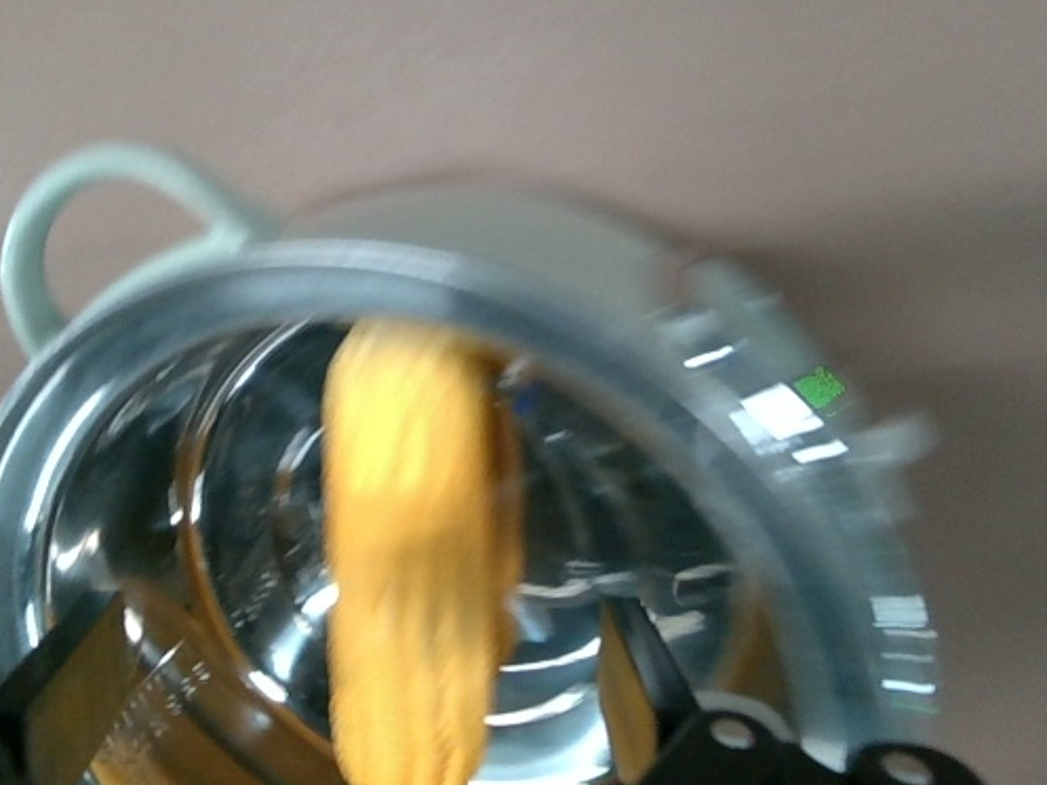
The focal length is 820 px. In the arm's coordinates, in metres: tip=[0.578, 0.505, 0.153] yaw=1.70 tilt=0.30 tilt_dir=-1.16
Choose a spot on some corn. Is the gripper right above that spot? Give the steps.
Corn: pixel (422, 537)
Spot straight below the gripper: (427, 528)
Error right in the image ≈ -0.001 m
Error up in the image ≈ -0.003 m
Image right, in the arm's axes = (cos(yaw), sin(yaw)) = (cos(1.70), sin(1.70)) = (-0.129, 0.992)
Image up, in the arm's axes = (-sin(yaw), cos(yaw)) = (-0.992, -0.129)
Move = error right · image right + error up · image up = -0.001 · (-0.129, 0.992) + (-0.003) · (-0.992, -0.129) = (0.003, -0.001) m
New position = tip + move = (0.578, 0.505) + (0.003, -0.001) = (0.581, 0.504) m
Length of the move = √(0.003² + (-0.001)²) = 0.003 m
Lined up (within 0.02 m)? 0.003 < 0.02, so yes
